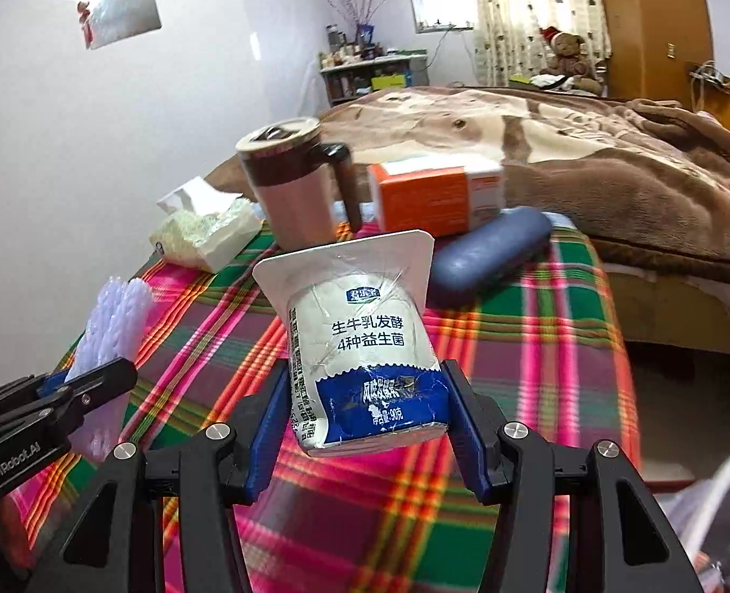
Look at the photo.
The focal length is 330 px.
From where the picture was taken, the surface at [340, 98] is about 219.9 centimeters away.
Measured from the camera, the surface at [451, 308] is 25.9 centimeters away.
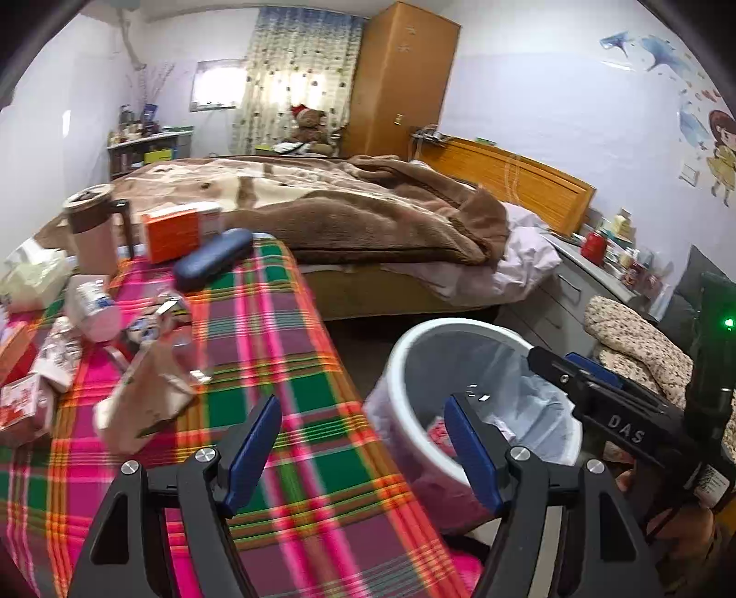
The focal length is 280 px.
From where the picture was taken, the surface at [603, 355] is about 45.0 centimeters away.
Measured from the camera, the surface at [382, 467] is 19.3 centimeters away.
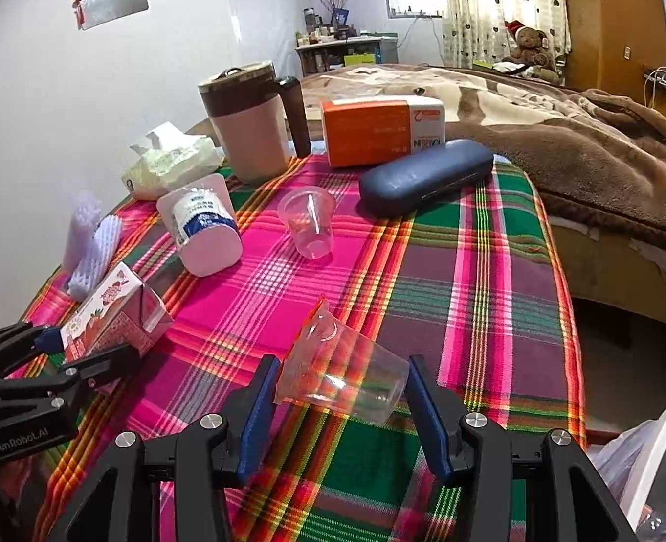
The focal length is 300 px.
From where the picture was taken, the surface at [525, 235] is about 20.1 centimeters away.
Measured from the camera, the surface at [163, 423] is 13.9 centimeters away.
